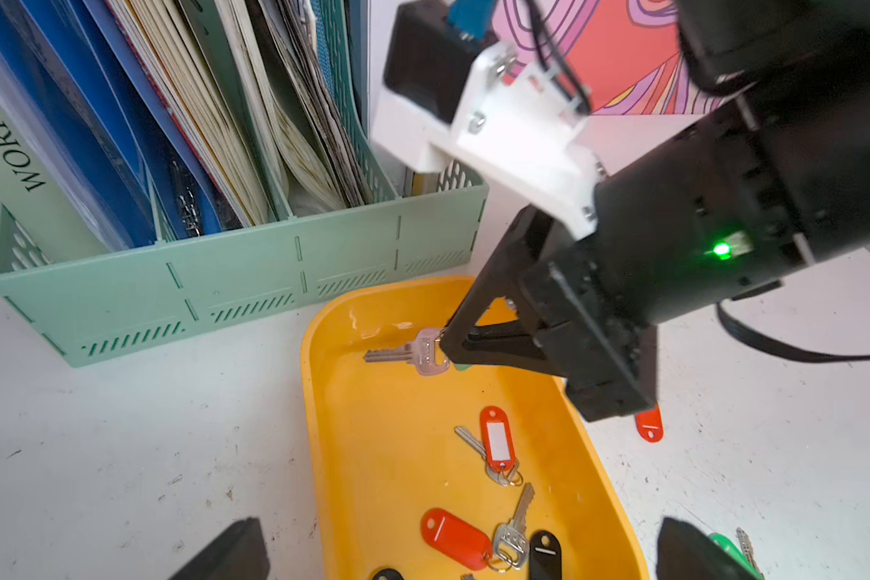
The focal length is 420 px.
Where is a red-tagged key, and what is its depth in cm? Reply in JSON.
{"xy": [449, 534], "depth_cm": 27.6}
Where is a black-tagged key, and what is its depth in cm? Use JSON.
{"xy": [544, 544], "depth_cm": 28.5}
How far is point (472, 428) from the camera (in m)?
0.323
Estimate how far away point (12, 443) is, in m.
0.263
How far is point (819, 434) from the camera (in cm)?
38.4
